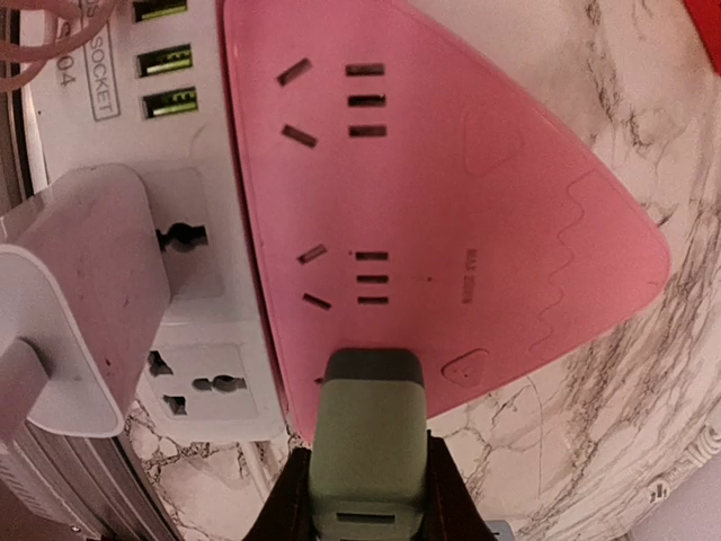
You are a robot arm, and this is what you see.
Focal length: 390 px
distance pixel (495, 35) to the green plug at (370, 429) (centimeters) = 10.8
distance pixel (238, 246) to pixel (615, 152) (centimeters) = 12.9
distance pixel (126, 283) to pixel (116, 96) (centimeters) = 3.8
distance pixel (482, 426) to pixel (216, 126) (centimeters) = 18.7
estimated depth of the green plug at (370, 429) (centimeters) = 7.8
